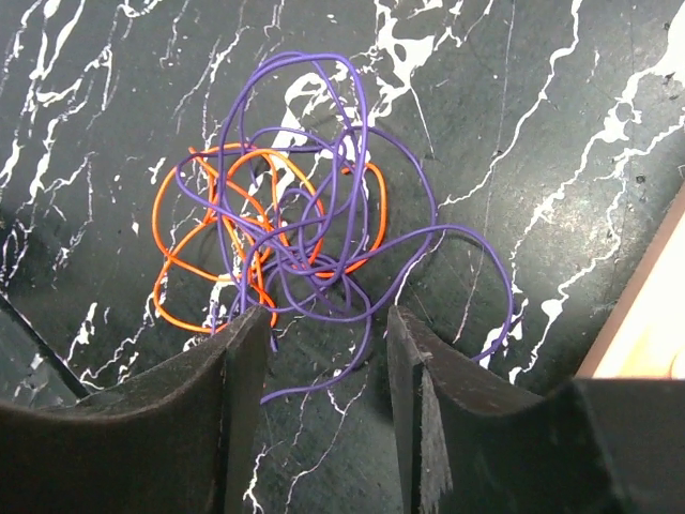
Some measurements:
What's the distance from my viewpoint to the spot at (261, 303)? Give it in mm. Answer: Its depth is about 217 mm.
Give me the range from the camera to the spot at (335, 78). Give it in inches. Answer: Depth: 8.6 in.
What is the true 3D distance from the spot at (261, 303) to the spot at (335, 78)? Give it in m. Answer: approx 0.111 m
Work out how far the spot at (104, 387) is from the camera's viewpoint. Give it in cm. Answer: Maybe 26.4 cm.
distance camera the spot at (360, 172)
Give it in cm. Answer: 20.5 cm or so.
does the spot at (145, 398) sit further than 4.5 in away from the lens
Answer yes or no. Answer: no
